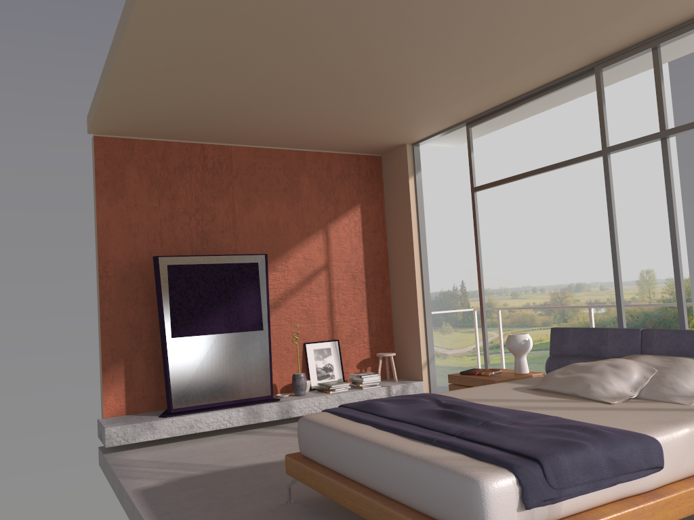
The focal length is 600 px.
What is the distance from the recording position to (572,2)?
396 cm

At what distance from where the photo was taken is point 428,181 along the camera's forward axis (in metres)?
24.2

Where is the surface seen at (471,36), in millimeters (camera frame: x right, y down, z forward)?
(910, -1635, 4400)

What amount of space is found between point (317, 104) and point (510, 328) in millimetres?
19276

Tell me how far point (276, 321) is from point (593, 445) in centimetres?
471

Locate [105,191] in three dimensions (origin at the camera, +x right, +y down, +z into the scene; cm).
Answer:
(-249, -70, 619)

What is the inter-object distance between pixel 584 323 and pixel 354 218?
58.7ft

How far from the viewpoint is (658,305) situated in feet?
17.8

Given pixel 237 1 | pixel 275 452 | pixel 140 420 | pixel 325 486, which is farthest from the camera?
pixel 140 420

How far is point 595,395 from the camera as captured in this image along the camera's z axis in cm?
376

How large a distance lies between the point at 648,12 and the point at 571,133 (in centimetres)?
2045

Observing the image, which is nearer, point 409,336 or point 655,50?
point 655,50

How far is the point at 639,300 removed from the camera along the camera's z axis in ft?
73.8

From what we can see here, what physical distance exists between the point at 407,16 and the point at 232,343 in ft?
12.1

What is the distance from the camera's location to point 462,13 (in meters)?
4.02

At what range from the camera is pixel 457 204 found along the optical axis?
2397 centimetres

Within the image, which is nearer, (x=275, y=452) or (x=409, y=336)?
(x=275, y=452)

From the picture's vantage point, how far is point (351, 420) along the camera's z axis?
365 cm

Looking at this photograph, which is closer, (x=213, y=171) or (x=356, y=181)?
(x=213, y=171)

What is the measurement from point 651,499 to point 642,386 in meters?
1.15

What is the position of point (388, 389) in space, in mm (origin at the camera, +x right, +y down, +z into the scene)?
(480, 1496, 6926)

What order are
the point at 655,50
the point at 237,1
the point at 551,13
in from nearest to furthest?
the point at 237,1 < the point at 551,13 < the point at 655,50

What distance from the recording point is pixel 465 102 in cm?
591
